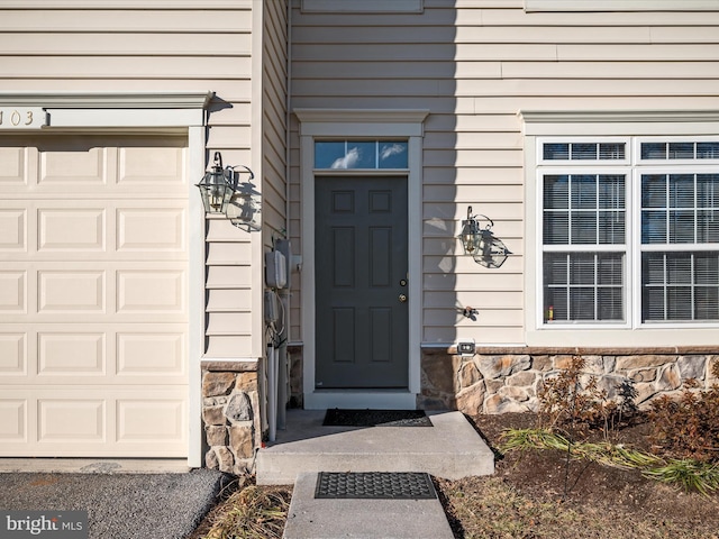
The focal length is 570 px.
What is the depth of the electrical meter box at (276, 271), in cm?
399.2
